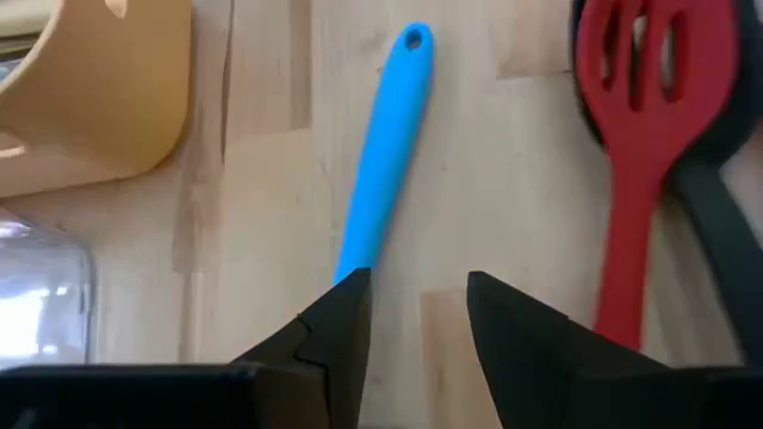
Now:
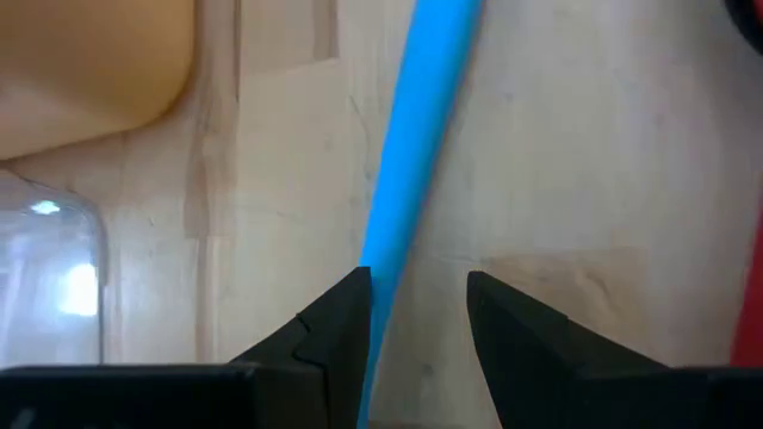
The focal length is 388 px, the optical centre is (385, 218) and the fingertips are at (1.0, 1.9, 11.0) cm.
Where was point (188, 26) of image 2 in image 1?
[184, 95]
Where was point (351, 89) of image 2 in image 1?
[321, 154]
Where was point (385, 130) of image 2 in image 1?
[353, 183]
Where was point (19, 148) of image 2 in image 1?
[18, 189]
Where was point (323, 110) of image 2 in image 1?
[298, 169]
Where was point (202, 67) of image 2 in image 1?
[193, 129]
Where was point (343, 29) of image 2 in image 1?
[316, 105]
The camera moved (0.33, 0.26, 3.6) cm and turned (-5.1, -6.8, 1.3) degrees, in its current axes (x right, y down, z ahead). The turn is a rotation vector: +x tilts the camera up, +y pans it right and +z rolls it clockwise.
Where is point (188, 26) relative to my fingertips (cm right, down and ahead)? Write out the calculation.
In image 1: (184, 95)
Lens distortion: small
Without the rotation = (184, 95) rotated by (5.1, 6.8, -1.3) degrees = (231, 68)
Shift in x = 231 - 188 = 43 px
Pixels from centre = 231 - 385 = -154 px
Depth = (focal length * move right - pixels from centre * move ahead) / shift = (388 * 0.33 - (-154) * 3.6) / 43 = (128.04 - (-554.4)) / 43 = 682.44 / 43 = 15.9 cm
Right of the camera ~ -8.2 cm
Down from the camera ~ -8.0 cm
Offset = (right, down, depth) - fingertips = (-8.2, -8.0, 15.9) - (1.0, 1.9, 11.0) = (-9.2, -9.9, 4.9) cm
Would closing now pinch that exact spot? no
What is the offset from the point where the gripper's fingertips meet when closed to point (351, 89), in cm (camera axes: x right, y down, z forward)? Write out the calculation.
In image 1: (321, 154)
Lens distortion: small
Without the rotation = (321, 154) rotated by (5.1, 6.8, -1.3) degrees = (365, 120)
Shift in y = 120 - 89 = 31 px
Pixels from centre = 120 - 218 = -98 px
Depth = (focal length * move down - pixels from centre * move ahead) / shift = (388 * 0.26 - (-98) * 3.6) / 31 = (100.88 - (-352.8)) / 31 = 453.68 / 31 = 14.6 cm
Right of the camera = (x - centre x) * depth / focal length = (351 - 385) * 14.6 / 388 = -1.3 cm
Down from the camera = (y - centre y) * depth / focal length = (89 - 218) * 14.6 / 388 = -4.9 cm
Offset = (right, down, depth) - fingertips = (-1.3, -4.9, 14.6) - (1.0, 1.9, 11.0) = (-2.3, -6.8, 3.6) cm
Would closing now pinch that exact spot? no
